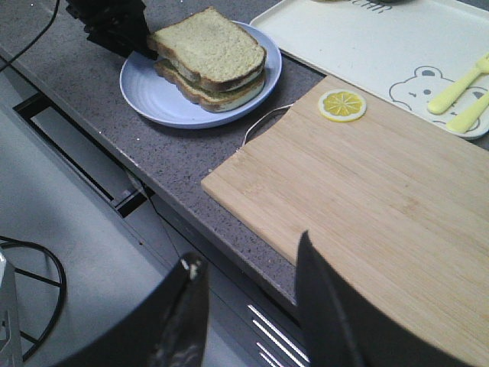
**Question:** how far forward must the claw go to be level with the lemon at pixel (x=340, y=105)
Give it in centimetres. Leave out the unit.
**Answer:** 37.0

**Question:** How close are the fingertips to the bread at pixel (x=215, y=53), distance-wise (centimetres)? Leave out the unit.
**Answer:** 42.0

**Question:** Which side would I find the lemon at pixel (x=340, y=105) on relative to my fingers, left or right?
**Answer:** right

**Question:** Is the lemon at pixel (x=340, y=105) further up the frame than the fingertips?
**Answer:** yes

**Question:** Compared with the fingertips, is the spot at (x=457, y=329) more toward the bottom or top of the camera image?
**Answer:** bottom

